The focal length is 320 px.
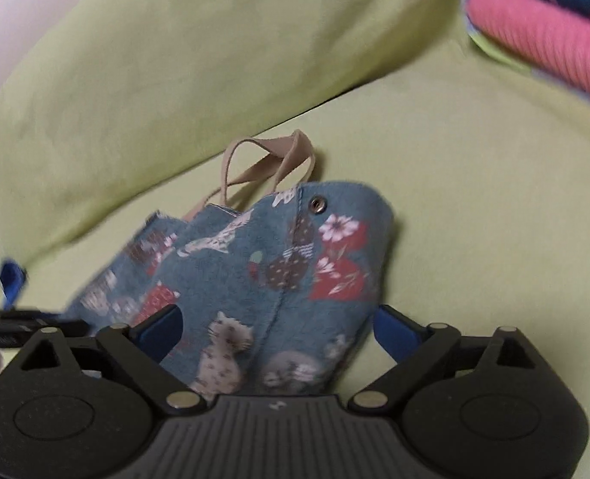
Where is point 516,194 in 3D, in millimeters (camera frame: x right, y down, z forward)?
(175, -35, 208)

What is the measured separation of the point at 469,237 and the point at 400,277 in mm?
58

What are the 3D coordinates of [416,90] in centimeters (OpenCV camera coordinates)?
(18.1, -22.0, 41.1)

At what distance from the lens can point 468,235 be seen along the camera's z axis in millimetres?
202

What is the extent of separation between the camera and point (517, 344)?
7.6 centimetres

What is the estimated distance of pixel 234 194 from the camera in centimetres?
40.4

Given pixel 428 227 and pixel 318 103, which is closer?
pixel 428 227

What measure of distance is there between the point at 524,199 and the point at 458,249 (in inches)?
3.05

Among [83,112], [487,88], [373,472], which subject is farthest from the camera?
[83,112]

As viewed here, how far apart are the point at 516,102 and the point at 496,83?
0.233 ft

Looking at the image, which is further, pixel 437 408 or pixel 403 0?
pixel 403 0

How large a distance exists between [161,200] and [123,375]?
534 mm

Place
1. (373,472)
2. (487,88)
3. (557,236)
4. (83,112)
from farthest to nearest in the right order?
1. (83,112)
2. (487,88)
3. (557,236)
4. (373,472)

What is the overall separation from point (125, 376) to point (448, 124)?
36.6 centimetres

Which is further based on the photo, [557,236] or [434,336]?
[557,236]

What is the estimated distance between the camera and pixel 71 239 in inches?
26.52

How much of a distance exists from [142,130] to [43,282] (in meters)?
0.518

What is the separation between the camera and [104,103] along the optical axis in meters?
0.466

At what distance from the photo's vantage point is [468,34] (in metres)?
0.375

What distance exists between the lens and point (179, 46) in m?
0.415

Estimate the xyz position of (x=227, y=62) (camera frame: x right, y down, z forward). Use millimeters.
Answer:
(-104, -276, 435)

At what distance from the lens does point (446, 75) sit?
41.8 centimetres

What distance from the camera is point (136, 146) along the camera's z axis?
0.523 meters
